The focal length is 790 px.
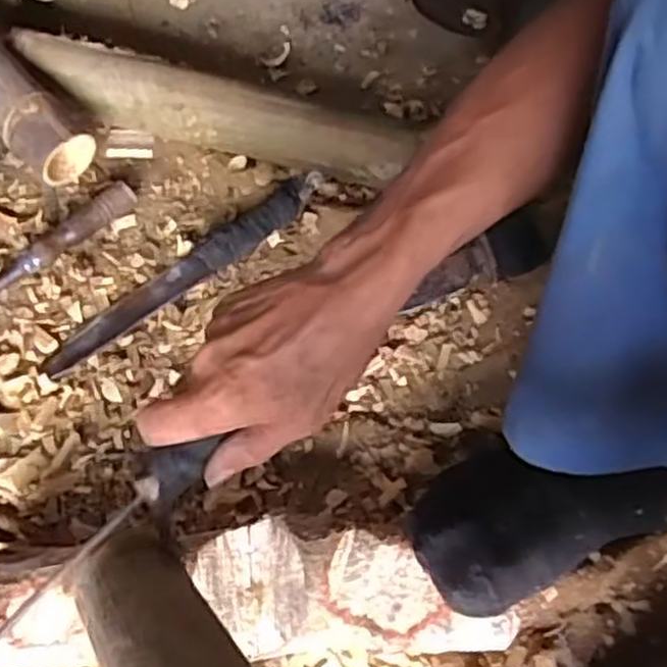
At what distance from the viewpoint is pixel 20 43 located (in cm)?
66.1

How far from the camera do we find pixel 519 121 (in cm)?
42.6

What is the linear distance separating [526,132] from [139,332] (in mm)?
342

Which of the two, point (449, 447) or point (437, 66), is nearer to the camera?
point (449, 447)

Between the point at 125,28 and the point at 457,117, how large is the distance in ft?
1.490

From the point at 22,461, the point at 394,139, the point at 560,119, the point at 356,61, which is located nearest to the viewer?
the point at 560,119

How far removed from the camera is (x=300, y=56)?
766mm

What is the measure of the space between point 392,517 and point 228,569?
128 millimetres

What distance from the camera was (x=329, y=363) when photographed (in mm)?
423

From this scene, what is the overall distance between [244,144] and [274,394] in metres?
0.325

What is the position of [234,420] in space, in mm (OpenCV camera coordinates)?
(-53, 46, 421)

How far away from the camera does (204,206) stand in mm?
687

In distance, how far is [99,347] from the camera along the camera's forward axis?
2.022 ft

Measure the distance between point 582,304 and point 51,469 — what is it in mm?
394

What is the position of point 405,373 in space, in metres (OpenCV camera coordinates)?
(0.056, 0.031, 0.631)

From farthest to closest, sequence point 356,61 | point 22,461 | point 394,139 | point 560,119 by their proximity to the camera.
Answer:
point 356,61
point 394,139
point 22,461
point 560,119

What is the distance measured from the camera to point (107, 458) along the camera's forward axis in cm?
58.1

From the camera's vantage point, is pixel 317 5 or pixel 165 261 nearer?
pixel 165 261

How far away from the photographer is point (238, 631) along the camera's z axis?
0.507 metres

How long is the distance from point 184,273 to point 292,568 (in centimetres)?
25.9

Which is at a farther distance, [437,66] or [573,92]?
[437,66]

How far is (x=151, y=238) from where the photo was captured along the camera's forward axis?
2.196 feet

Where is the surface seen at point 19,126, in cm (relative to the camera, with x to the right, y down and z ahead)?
(-24.9, -16.4, 61.1)
